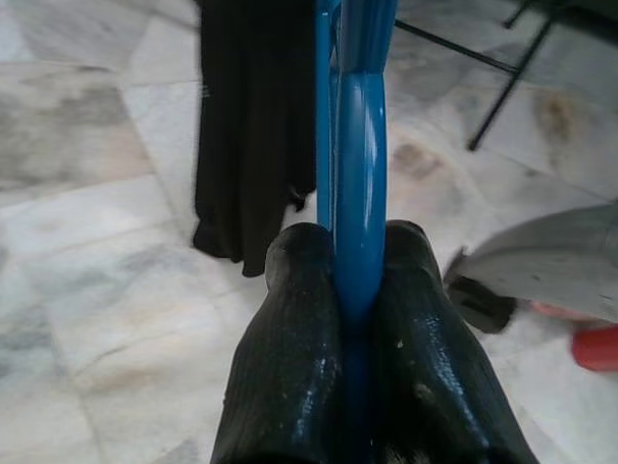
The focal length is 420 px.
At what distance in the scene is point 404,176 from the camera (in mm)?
909

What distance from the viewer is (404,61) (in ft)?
3.288

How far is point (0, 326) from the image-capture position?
2.375 feet

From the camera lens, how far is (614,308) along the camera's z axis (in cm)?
28.6

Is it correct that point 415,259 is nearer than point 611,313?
Yes

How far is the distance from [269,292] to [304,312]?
1.2 centimetres

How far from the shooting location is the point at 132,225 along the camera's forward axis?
81.7 cm

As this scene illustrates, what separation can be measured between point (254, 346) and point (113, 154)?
0.913 meters

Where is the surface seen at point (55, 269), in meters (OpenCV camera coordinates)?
(-0.471, 0.070, 0.769)

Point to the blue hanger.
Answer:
(355, 138)

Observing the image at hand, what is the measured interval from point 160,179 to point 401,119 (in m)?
0.551

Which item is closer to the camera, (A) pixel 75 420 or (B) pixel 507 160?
(A) pixel 75 420

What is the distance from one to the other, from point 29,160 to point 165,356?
49.3 centimetres

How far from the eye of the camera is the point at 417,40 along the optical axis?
103.1cm

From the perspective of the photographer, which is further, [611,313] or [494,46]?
[494,46]

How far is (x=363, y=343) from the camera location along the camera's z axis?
71 millimetres

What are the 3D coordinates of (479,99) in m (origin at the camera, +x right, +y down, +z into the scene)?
(0.413, -0.321, 0.985)

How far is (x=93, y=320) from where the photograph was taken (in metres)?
0.749
